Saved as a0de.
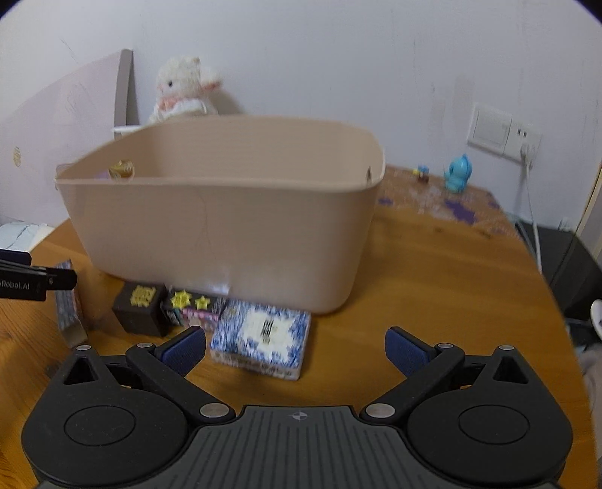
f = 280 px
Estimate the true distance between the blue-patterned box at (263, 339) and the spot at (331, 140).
approximately 23.9 centimetres
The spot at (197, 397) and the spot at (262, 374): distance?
approximately 13.5 centimetres
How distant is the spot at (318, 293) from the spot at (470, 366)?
approximately 13.3 centimetres
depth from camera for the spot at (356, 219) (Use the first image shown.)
approximately 16.4 centimetres
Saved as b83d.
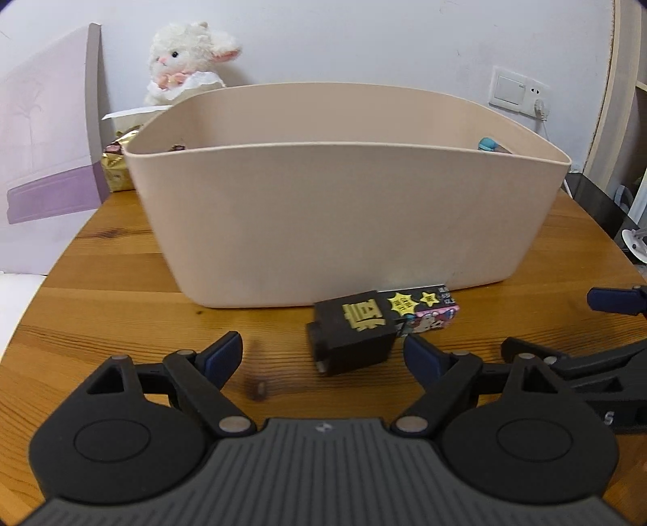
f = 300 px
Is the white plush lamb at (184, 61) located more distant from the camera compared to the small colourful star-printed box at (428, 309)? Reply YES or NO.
YES
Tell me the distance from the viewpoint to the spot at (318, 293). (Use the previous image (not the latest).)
approximately 20.3 centimetres
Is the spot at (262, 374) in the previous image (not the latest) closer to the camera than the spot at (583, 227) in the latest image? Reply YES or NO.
YES
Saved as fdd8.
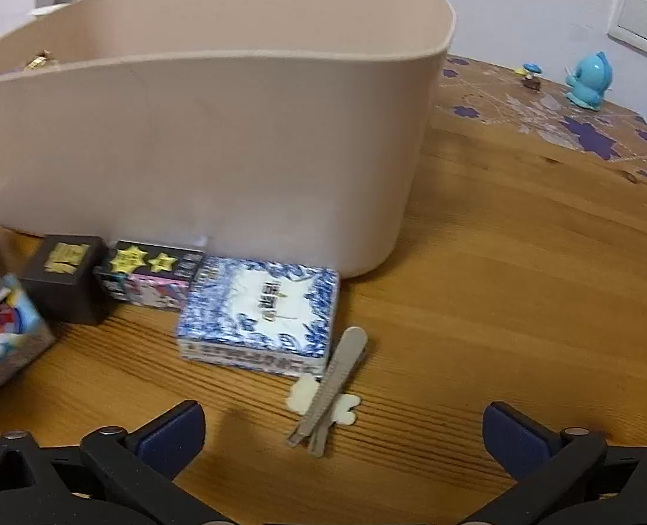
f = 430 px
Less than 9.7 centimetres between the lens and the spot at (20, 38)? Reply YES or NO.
NO
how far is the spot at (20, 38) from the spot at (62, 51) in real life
approximately 5.0 centimetres
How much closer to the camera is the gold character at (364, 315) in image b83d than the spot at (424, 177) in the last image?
12.9 centimetres
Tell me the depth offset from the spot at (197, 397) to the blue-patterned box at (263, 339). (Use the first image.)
approximately 12.4 centimetres
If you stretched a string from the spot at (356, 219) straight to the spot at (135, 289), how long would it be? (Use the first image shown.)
approximately 18.0 centimetres
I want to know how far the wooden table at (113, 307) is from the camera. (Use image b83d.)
approximately 19.6 centimetres
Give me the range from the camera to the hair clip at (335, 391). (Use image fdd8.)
approximately 17.2 centimetres
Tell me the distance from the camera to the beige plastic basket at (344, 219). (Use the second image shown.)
approximately 14.5 centimetres
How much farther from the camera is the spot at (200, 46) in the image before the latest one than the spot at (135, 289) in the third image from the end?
13.2 centimetres
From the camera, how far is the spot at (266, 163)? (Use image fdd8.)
approximately 16.3 centimetres
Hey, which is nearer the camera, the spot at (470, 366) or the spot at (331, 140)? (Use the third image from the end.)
the spot at (470, 366)
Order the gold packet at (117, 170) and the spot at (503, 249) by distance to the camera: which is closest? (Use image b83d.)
the spot at (503, 249)
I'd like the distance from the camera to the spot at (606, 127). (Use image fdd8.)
approximately 39.7 centimetres
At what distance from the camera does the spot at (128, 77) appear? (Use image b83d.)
approximately 41.4 centimetres
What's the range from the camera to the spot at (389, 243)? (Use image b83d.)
approximately 16.1 centimetres
